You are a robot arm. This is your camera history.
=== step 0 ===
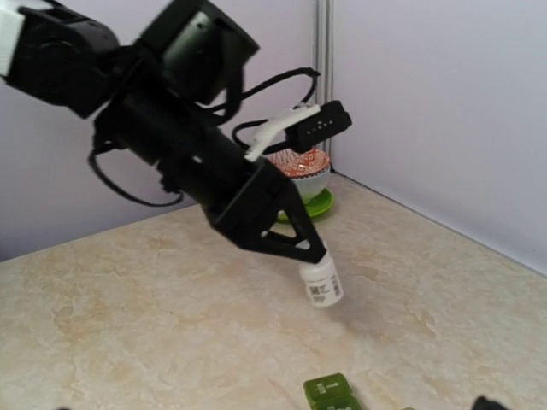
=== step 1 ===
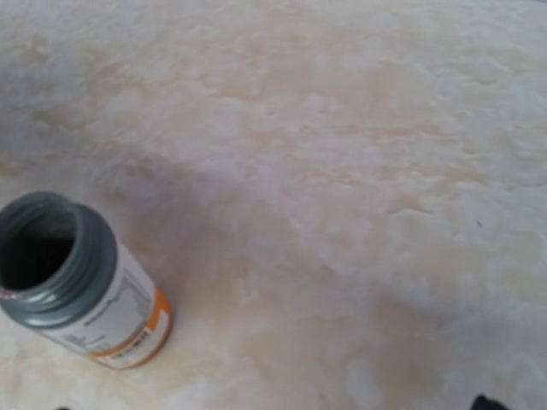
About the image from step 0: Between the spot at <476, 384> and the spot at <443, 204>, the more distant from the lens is the spot at <443, 204>.
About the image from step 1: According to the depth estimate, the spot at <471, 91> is 29.6 cm from the camera.
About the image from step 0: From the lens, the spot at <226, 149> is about 33.0 cm away.
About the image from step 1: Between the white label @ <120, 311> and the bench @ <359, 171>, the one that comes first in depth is the white label.
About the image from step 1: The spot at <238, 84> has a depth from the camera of 31.1 cm.
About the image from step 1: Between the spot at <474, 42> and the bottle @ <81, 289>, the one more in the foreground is the bottle @ <81, 289>.
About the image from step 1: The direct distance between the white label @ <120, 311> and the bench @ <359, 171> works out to 16.7 cm.
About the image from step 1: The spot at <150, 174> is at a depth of 27.7 cm.
